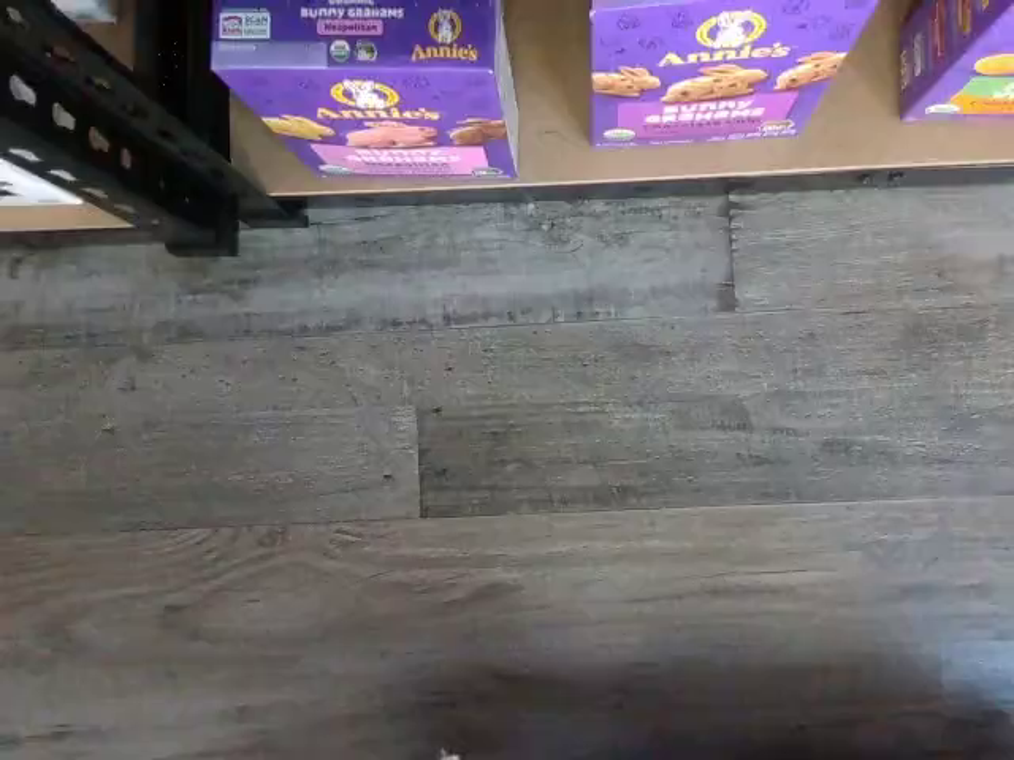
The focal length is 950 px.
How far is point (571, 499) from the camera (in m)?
0.70
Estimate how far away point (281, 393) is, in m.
0.73
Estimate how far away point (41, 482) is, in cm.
73.3
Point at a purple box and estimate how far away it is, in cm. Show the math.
Location: (685, 70)
Endpoints: (593, 73), (835, 73)
Size in the image = 835 − 593 = 242 px
Real size ≈ 13.7 cm
Distance = focal length × real size ÷ size in the image = 950 × 13.7 ÷ 242 = 53.8 cm
